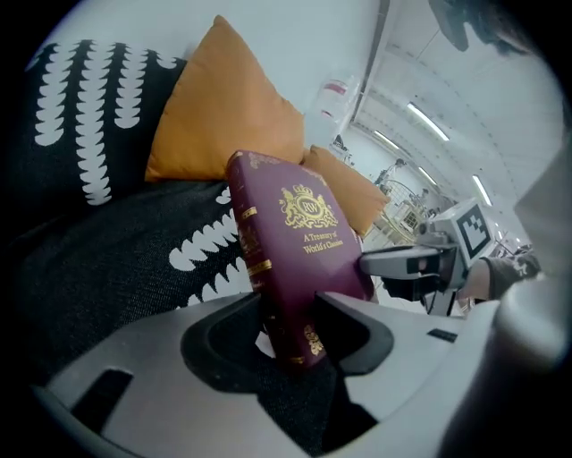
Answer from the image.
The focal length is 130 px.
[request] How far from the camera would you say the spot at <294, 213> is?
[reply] 13.2 cm
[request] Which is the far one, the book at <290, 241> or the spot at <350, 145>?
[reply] the spot at <350, 145>
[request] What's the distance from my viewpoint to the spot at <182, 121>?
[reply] 16.3 cm
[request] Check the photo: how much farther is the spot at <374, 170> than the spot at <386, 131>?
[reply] 111.9 cm
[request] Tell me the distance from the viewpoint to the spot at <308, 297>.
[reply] 10.5 cm
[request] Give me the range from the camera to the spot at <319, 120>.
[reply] 86.0 cm
